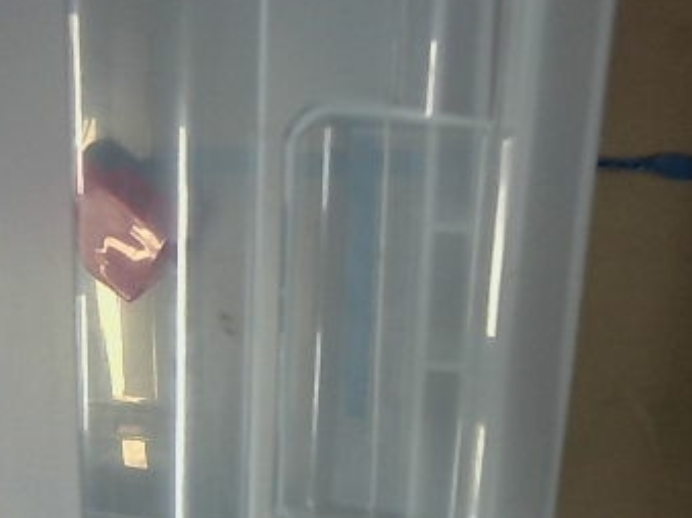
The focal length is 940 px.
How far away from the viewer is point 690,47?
12.72 inches

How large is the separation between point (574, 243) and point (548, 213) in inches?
0.46

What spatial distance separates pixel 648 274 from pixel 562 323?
0.169 meters

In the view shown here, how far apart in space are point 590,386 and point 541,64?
21.1 centimetres

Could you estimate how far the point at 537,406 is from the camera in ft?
0.624

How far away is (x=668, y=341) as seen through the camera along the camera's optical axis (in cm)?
34.7

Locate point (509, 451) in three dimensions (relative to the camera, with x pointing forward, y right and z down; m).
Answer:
(0.193, 0.034, 0.040)

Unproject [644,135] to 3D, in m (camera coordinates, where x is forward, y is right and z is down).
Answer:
(0.333, 0.106, -0.044)

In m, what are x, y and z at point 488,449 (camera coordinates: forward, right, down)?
(0.197, 0.030, 0.040)

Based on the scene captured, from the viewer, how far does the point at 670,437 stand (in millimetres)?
356

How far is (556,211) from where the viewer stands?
0.179 metres

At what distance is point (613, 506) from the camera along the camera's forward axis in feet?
1.201

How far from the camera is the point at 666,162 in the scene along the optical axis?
1.092 ft

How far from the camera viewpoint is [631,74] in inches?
12.95

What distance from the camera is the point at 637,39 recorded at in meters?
0.326

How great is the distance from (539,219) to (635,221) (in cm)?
17.4
